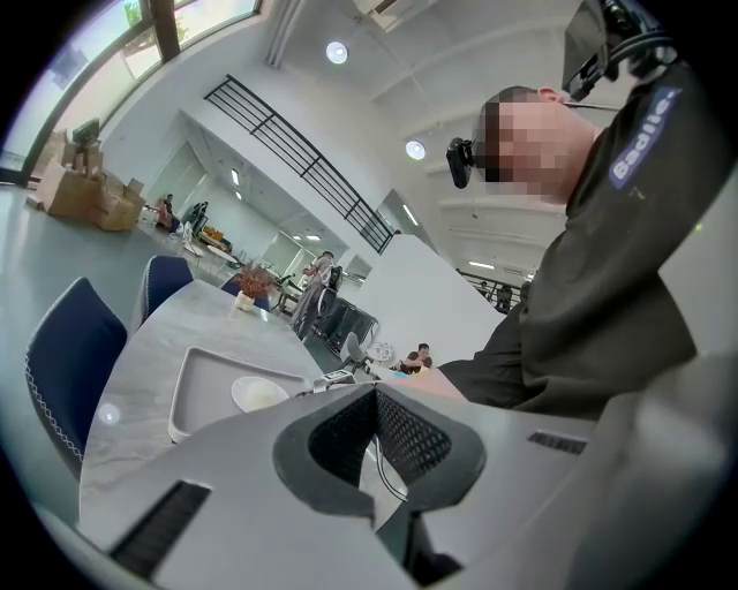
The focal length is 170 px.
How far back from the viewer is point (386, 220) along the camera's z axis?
17.322 ft

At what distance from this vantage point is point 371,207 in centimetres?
456.8

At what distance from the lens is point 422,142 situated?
12.581ft

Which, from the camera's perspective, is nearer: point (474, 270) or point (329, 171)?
point (329, 171)

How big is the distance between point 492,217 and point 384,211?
3.39 metres

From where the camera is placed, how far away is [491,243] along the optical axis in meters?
5.30

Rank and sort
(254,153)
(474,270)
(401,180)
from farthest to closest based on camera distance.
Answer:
(474,270) → (401,180) → (254,153)

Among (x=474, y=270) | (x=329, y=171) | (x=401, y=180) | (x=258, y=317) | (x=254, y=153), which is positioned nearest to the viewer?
(x=258, y=317)

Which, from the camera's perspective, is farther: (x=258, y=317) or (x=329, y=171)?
(x=329, y=171)

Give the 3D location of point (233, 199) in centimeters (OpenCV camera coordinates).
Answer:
(-470.6, -328.9, 455.3)

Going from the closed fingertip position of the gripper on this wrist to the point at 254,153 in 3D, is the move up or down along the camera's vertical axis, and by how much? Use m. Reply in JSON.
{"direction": "up", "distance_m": 2.950}

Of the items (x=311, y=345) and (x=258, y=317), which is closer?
(x=258, y=317)

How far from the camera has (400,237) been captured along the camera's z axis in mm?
4691

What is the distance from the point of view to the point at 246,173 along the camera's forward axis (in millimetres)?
3110

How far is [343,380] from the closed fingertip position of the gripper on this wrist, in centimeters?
30.8

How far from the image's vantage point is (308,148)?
3129mm

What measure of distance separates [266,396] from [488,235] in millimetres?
6753

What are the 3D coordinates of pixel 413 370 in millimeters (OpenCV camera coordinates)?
(647, 1170, 2600)

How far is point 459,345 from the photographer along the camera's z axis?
2.61 metres

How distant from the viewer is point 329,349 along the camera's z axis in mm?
3319

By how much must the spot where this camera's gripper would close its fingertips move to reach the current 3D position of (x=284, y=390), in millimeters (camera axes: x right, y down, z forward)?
(-271, 226, 343)

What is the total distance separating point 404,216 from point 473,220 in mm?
2337

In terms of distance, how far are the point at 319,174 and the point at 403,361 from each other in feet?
14.34

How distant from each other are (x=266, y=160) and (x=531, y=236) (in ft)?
23.41

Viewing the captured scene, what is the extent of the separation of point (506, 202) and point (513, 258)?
222.1 centimetres

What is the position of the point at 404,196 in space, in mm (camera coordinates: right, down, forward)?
(965, -3051, 4840)

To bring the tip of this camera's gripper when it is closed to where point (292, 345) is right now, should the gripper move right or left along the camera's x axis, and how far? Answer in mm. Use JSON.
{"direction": "left", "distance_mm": 417}
